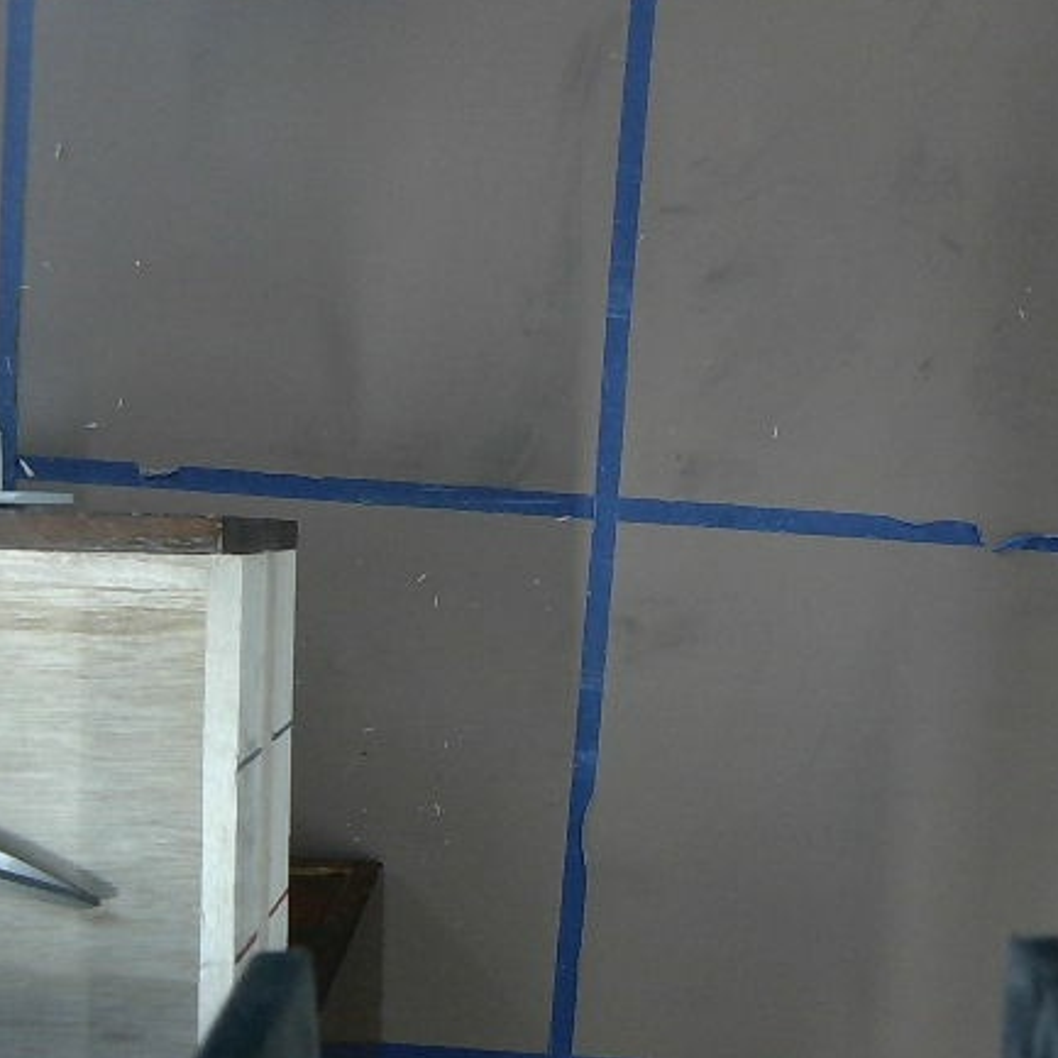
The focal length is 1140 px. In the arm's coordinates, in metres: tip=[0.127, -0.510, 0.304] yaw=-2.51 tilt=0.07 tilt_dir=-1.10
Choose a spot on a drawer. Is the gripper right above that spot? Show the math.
Drawer: at (23, 751)
Going straight down, the gripper lands at: (595, 671)
Offset right in the image ≈ -0.180 m
Offset up in the image ≈ -0.005 m
Image right, in the arm's axes = (cos(yaw), sin(yaw)) = (cos(-2.51), sin(-2.51)) = (-0.807, -0.590)
Image up, in the arm's axes = (-sin(yaw), cos(yaw)) = (0.590, -0.807)
Move = offset right * image right + offset up * image up = -0.180 * (-0.807, -0.590) + (-0.005) * (0.590, -0.807) = (0.142, 0.110) m
Target = tip + move = (0.127, -0.510) + (0.142, 0.110) = (0.269, -0.400) m
Length of the move = sqrt(0.142^2 + 0.110^2) = 0.180 m
Lined up (within 0.02 m)? 0.180 >= 0.02, so no
